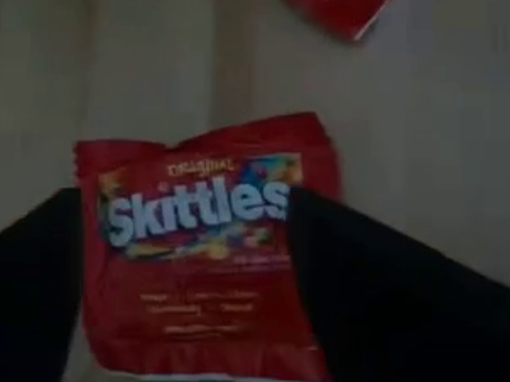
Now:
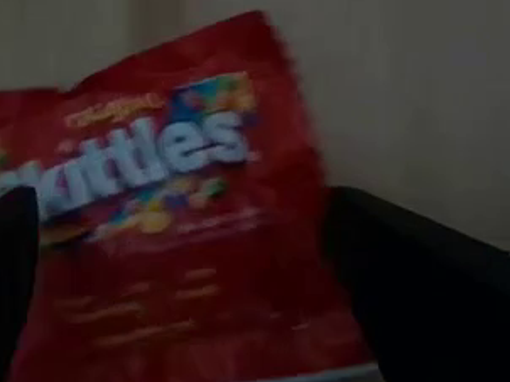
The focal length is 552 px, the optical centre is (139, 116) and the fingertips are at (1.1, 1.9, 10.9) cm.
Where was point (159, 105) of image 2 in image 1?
[234, 169]
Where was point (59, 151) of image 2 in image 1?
[159, 190]
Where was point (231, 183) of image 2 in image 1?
[277, 234]
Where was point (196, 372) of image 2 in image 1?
[231, 365]
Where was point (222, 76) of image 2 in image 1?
[282, 155]
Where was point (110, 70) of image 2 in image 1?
[204, 137]
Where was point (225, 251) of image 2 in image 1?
[265, 281]
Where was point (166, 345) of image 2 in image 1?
[212, 340]
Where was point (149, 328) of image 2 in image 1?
[202, 326]
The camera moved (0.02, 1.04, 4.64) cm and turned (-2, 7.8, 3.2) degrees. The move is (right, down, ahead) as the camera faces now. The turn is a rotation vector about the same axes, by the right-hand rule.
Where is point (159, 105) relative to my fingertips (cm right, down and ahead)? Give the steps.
In image 1: (234, 169)
Lens distortion: small
Corrected for the turn = (234, 169) rotated by (2, -7.8, -3.2) degrees = (160, 146)
Parallax in y = 146 − 105 = 41 px
Pixels from centre = 146 − 116 = 30 px
Depth = (focal length × move down − pixels from centre × move ahead) ÷ parallax = (552 × 1.04 − 30 × 4.64) ÷ 41 = (574.08 − 139.2) ÷ 41 = 434.88 ÷ 41 = 10.6 cm
Right of the camera = (x − centre x) × depth ÷ focal length = (159 − 139) × 10.6 ÷ 552 = 0.4 cm
Down from the camera = (y − centre y) × depth ÷ focal length = (105 − 116) × 10.6 ÷ 552 = -0.2 cm
Offset = (right, down, depth) − fingertips = (0.4, -0.2, 10.6) − (1.1, 1.9, 10.9) = (-0.7, -2.1, -0.3) cm
Between the fingers? no
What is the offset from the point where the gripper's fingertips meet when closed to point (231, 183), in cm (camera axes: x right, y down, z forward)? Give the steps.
In image 1: (277, 234)
Lens distortion: small
Corrected for the turn = (277, 234) rotated by (2, -7.8, -3.2) degrees = (204, 206)
Parallax in x = 204 − 231 = -27 px
Pixels from centre = 204 − 139 = 65 px
Depth = (focal length × move right − pixels from centre × move ahead) ÷ parallax = (552 × 0.02 − 65 × 4.64) ÷ (-27) = (11.04 − 301.6) ÷ (-27) = -290.56 ÷ (-27) = 10.8 cm
Right of the camera = (x − centre x) × depth ÷ focal length = (231 − 139) × 10.8 ÷ 552 = 1.8 cm
Down from the camera = (y − centre y) × depth ÷ focal length = (183 − 116) × 10.8 ÷ 552 = 1.3 cm
Offset = (right, down, depth) − fingertips = (1.8, 1.3, 10.8) − (1.1, 1.9, 10.9) = (0.7, -0.6, -0.1) cm
Between the fingers? yes
